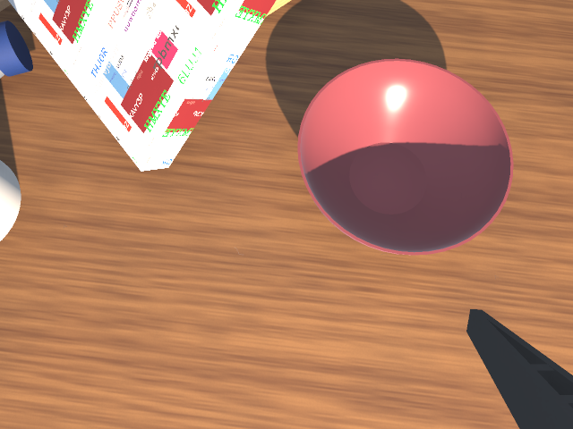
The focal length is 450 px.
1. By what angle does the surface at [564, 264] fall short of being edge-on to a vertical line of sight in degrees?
90°.
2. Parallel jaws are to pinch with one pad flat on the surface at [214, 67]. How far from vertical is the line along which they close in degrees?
90°.
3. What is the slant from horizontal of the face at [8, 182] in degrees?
88°.
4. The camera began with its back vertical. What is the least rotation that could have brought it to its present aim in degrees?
72°.
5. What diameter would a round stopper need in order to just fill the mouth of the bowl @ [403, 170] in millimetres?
112 mm.
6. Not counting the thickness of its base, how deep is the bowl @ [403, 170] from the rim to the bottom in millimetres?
39 mm.
